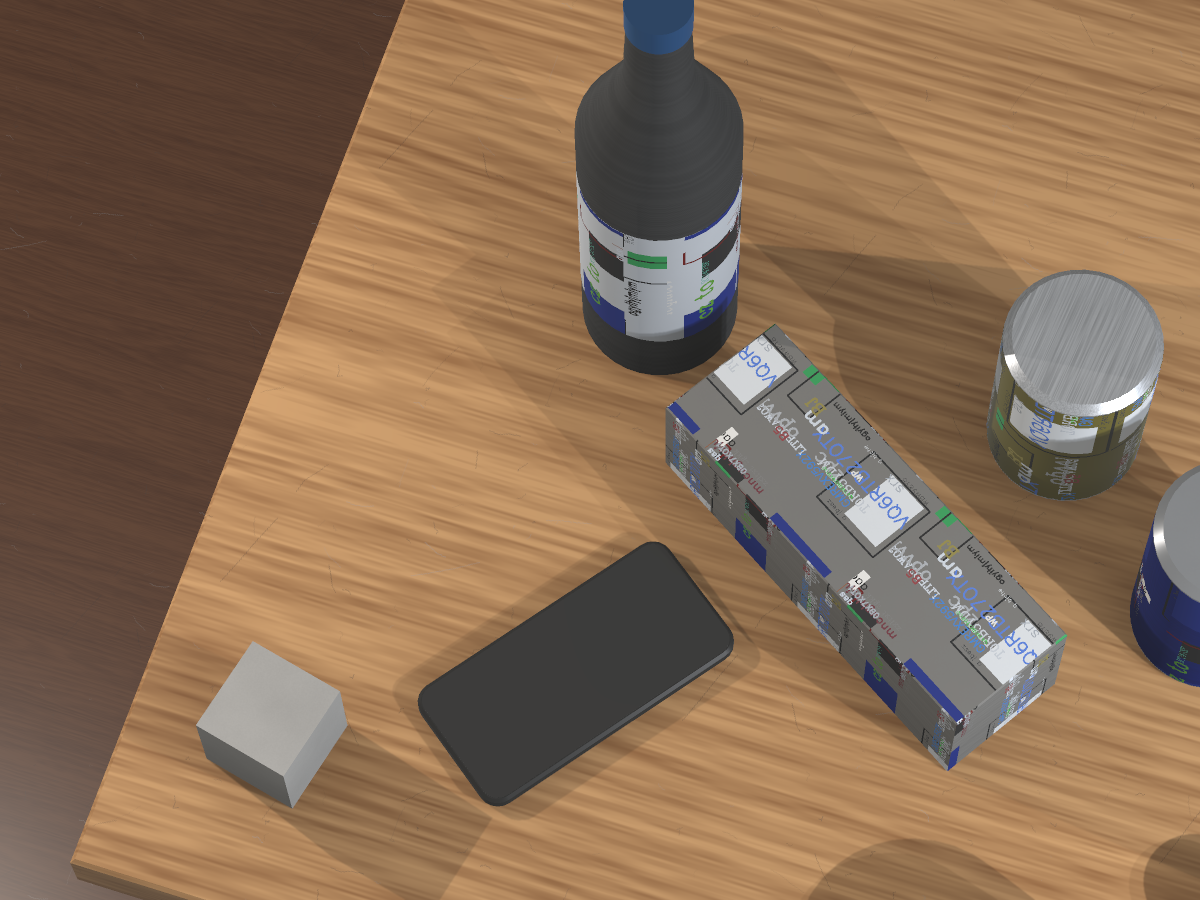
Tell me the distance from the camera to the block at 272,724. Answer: 6.1 feet
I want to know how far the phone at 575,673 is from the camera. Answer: 6.3 feet
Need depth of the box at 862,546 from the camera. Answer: 6.2 feet
